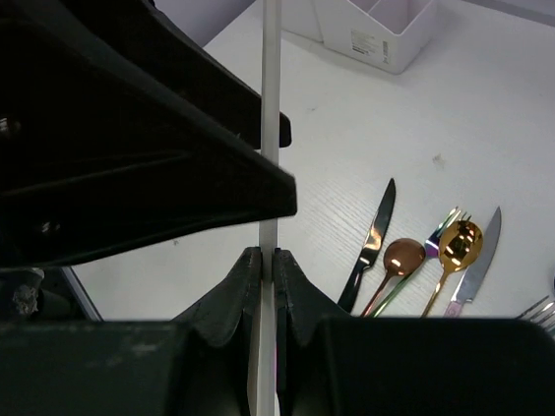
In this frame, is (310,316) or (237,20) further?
(237,20)

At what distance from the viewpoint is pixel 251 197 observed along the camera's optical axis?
115mm

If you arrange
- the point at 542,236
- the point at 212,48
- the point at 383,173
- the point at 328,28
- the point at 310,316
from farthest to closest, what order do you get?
the point at 212,48 > the point at 328,28 > the point at 383,173 > the point at 542,236 > the point at 310,316

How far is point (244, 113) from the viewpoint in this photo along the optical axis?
16.2 centimetres

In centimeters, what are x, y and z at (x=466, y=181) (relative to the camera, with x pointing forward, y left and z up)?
(45.4, -22.0, 3.1)

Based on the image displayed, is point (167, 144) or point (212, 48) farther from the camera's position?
point (212, 48)

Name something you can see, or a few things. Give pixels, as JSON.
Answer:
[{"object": "thin white strip", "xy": [271, 96]}]

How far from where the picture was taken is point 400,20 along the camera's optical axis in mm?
550

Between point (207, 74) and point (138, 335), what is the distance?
13.7 centimetres

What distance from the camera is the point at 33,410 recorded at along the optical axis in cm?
2.9

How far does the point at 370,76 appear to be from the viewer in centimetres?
56.8

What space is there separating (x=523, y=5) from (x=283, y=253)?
632 millimetres

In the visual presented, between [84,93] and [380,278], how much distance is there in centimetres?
38.8

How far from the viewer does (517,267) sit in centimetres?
39.7

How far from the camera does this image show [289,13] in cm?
61.6

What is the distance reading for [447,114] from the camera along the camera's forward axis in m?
0.503

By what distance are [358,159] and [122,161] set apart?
0.435 m

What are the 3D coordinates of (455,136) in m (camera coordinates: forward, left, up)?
(0.485, -0.221, 0.090)
